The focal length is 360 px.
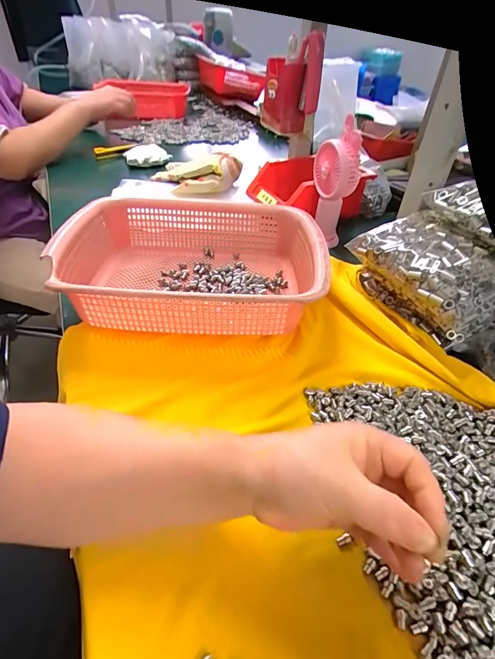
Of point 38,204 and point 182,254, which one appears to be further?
point 38,204

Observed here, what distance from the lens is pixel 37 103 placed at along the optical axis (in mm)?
1038

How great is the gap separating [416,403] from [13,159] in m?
0.892

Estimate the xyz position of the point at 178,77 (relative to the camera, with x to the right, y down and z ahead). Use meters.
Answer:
(-0.279, -1.027, 1.476)

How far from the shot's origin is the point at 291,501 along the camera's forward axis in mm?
199

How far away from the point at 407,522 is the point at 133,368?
259 mm

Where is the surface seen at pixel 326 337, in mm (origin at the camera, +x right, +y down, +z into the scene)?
(90, 9, 412)

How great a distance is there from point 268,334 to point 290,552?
0.709 ft

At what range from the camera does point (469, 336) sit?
15.51 inches

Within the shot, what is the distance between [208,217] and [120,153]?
1.654ft

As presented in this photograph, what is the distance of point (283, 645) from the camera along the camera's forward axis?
0.216m

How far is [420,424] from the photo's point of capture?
1.051 feet

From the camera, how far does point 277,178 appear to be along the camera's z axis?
64.0 cm

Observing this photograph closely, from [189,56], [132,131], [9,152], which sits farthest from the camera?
[189,56]

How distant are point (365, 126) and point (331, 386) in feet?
2.425

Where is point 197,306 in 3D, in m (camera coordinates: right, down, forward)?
(-0.049, -0.022, 0.358)

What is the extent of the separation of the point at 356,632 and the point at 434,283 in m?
0.289

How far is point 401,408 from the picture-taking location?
1.107 feet

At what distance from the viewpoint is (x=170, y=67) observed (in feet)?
4.732

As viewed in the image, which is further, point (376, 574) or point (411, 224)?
point (411, 224)

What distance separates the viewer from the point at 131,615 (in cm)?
21.9

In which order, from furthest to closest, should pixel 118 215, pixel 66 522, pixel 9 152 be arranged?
pixel 9 152 > pixel 118 215 > pixel 66 522

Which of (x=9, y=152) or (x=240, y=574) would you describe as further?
(x=9, y=152)
